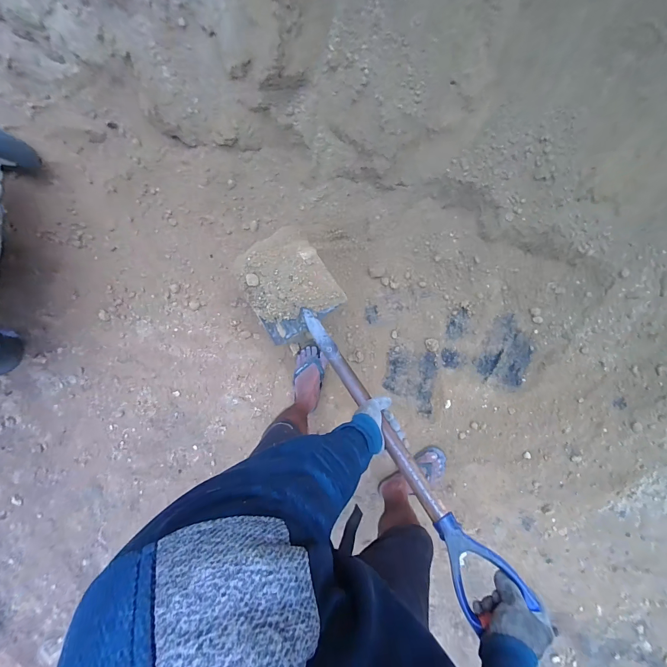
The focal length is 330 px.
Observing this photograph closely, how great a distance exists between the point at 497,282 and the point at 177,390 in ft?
3.81

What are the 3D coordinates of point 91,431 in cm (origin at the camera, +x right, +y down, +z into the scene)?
(-88.2, 35.8, 122.2)

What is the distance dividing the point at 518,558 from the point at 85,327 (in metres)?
1.69

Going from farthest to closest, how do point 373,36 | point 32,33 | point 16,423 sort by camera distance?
point 16,423
point 32,33
point 373,36

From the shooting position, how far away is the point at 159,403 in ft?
3.99

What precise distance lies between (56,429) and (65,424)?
0.123 feet

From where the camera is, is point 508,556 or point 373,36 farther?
point 508,556

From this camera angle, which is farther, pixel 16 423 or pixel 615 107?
pixel 16 423

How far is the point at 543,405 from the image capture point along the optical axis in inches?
43.69

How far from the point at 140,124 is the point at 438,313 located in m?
1.14

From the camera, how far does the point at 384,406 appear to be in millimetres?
709

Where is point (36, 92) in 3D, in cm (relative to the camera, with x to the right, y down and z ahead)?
(-97.9, -79.5, 110.3)

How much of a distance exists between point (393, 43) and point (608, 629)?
1.82 m

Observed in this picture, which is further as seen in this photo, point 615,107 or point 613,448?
point 613,448

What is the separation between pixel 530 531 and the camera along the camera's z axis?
1123mm

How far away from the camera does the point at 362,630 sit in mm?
185

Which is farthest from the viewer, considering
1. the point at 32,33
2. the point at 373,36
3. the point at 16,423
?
the point at 16,423

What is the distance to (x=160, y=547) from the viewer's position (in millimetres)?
165

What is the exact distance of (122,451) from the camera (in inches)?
47.37

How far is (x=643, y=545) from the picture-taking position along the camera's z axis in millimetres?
1095

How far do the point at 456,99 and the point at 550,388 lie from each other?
902mm

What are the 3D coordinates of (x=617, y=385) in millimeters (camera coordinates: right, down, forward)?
(912, 167, 1073)

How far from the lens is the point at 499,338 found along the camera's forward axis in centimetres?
112.2
